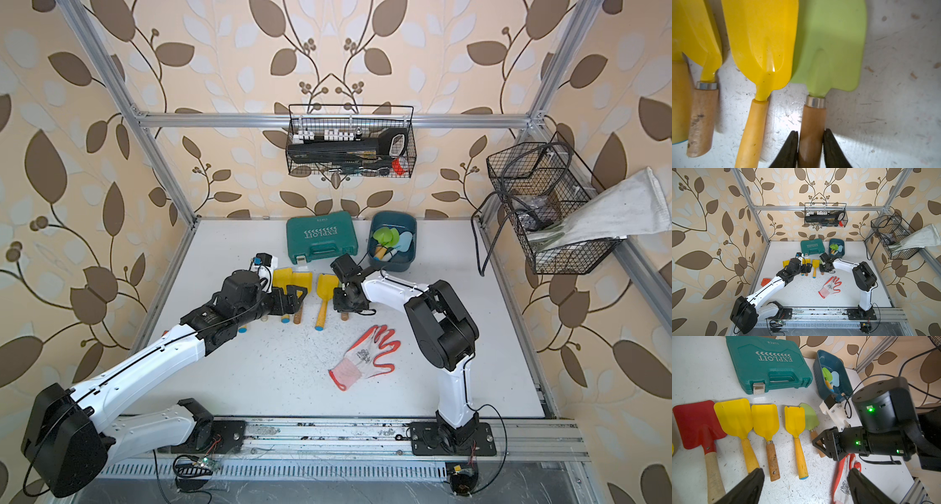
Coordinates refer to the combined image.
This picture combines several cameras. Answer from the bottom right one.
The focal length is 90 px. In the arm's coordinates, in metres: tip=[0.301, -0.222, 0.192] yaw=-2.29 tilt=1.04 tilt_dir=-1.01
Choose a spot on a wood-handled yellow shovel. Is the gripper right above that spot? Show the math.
Wood-handled yellow shovel: at (765, 420)
Where the gripper would land: (776, 473)
Error right in the picture ~ -0.047 m
Error up in the picture ~ 0.126 m
Picture right, in the arm's axes = (cos(yaw), sin(yaw)) = (cos(-2.29), sin(-2.29)) = (-0.659, -0.752)
Picture up, in the arm's axes = (-sin(yaw), cos(yaw)) = (0.752, -0.659)
Move = error right * picture right + error up * picture up = -0.047 * (-0.659, -0.752) + 0.126 * (0.752, -0.659) = (0.126, -0.048) m
Target = tip + move = (0.301, -0.222) + (0.126, -0.048) = (0.427, -0.270) m
Distance to move = sqrt(0.126**2 + (-0.048)**2) = 0.135 m
Lined up (within 0.02 m)? 0.135 >= 0.02, so no
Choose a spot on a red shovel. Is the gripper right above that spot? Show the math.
Red shovel: at (696, 423)
Where the gripper would land: (776, 473)
Error right in the picture ~ -0.182 m
Error up in the picture ~ 0.091 m
Picture right, in the arm's axes = (cos(yaw), sin(yaw)) = (cos(-2.29), sin(-2.29)) = (-0.659, -0.752)
Picture up, in the arm's axes = (-sin(yaw), cos(yaw)) = (0.752, -0.659)
Move = error right * picture right + error up * picture up = -0.182 * (-0.659, -0.752) + 0.091 * (0.752, -0.659) = (0.188, 0.077) m
Target = tip + move = (0.301, -0.222) + (0.188, 0.077) = (0.489, -0.145) m
Distance to move = sqrt(0.188**2 + 0.077**2) = 0.203 m
Lined up (within 0.02 m)? 0.203 >= 0.02, so no
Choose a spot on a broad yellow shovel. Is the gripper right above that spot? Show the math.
Broad yellow shovel: at (734, 417)
Where the gripper would land: (776, 473)
Error right in the picture ~ -0.120 m
Error up in the picture ~ 0.119 m
Picture right, in the arm's axes = (cos(yaw), sin(yaw)) = (cos(-2.29), sin(-2.29)) = (-0.659, -0.752)
Picture up, in the arm's axes = (-sin(yaw), cos(yaw)) = (0.752, -0.659)
Move = error right * picture right + error up * picture up = -0.120 * (-0.659, -0.752) + 0.119 * (0.752, -0.659) = (0.169, 0.012) m
Target = tip + move = (0.301, -0.222) + (0.169, 0.012) = (0.470, -0.210) m
Distance to move = sqrt(0.169**2 + 0.012**2) = 0.169 m
Lined up (within 0.02 m)? 0.169 >= 0.02, so no
